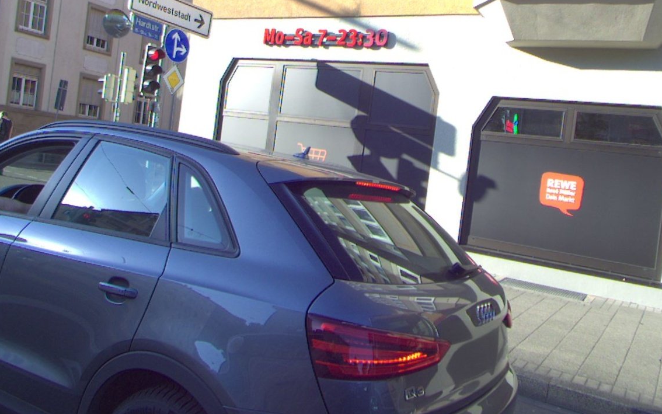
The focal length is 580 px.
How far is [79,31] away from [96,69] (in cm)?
195

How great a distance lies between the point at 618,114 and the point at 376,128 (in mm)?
3970

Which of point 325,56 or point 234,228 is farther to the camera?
point 325,56

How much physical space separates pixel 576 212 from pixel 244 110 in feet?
22.0

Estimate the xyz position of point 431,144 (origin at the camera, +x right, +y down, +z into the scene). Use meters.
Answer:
(1.72, -1.04, 9.81)

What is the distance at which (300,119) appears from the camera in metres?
11.2

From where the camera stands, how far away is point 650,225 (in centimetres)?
816

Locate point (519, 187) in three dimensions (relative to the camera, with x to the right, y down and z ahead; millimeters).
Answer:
(2991, -304, 9067)

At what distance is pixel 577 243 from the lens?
8.63 meters

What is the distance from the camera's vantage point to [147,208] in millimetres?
2982

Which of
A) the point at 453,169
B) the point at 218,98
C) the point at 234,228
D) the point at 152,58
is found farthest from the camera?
the point at 152,58

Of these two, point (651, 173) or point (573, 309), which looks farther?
point (651, 173)

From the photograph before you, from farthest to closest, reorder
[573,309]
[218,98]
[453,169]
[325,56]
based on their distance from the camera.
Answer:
1. [218,98]
2. [325,56]
3. [453,169]
4. [573,309]

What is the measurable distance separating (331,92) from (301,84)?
0.71 meters

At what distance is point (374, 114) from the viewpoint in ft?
34.0

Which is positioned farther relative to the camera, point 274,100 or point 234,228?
point 274,100

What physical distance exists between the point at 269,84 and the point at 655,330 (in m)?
7.95

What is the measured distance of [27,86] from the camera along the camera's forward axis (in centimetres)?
2682

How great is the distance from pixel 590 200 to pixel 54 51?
2598cm

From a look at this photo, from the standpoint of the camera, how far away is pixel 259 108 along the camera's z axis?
38.4 ft

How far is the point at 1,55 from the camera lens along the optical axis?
25.1 m

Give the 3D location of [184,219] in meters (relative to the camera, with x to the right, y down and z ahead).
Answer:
(-0.91, 0.07, 3.61)

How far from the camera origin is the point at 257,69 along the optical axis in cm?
1175
